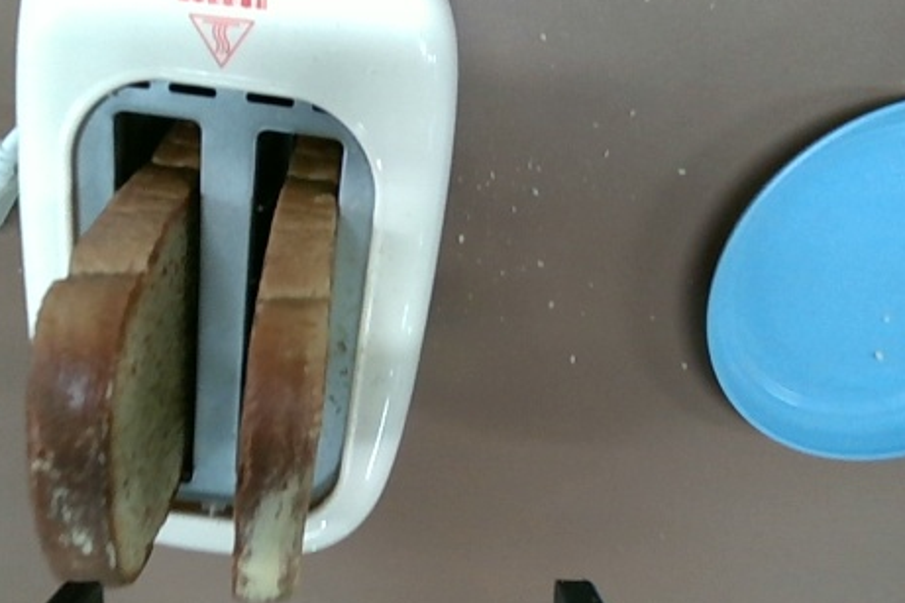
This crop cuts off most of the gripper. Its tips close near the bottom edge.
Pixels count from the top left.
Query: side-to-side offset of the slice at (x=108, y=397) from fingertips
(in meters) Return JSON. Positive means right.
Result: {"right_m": -0.052}
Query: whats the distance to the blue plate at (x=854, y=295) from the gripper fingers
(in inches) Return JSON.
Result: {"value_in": 14.1}
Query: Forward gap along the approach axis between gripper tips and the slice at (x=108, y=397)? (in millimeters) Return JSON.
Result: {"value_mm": 13}
